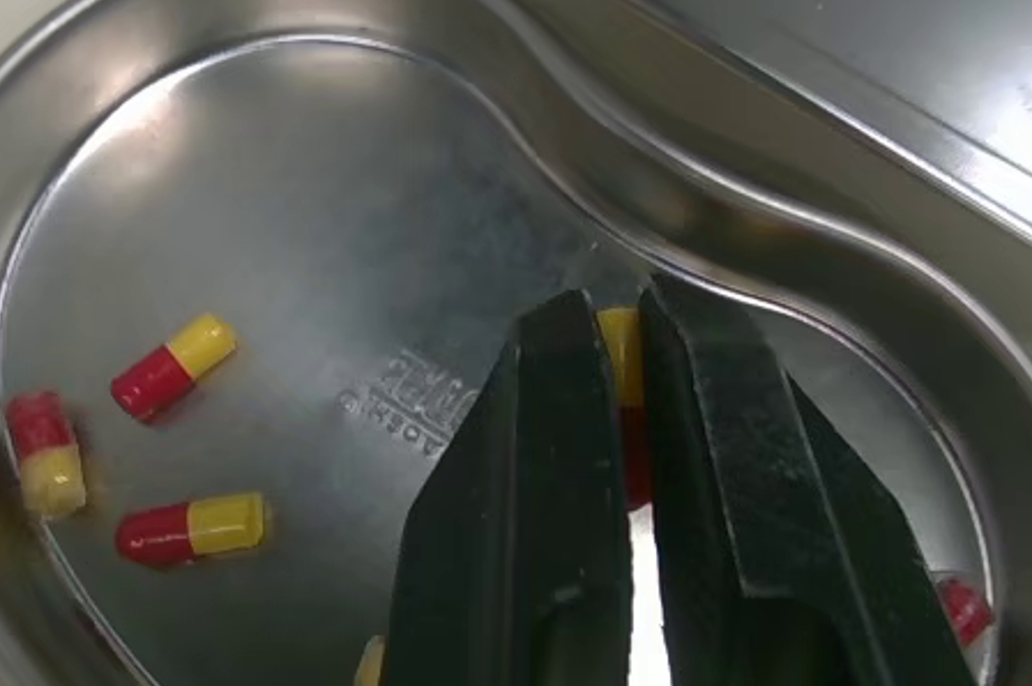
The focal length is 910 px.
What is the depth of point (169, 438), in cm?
13.5
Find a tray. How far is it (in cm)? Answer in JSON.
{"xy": [314, 139], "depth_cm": 15.6}
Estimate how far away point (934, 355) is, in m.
0.14
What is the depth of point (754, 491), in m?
0.07
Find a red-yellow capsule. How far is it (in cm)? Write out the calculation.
Pixel: (54, 484)
Opposite edges: (32, 392), (60, 515)
Span in the image = √((60 − 32)² + (515 − 392)²) = 126 px
Real span ≈ 1.8 cm
Depth = focal length × real span / span in the image = 910 × 1.8 / 126 = 13.0 cm
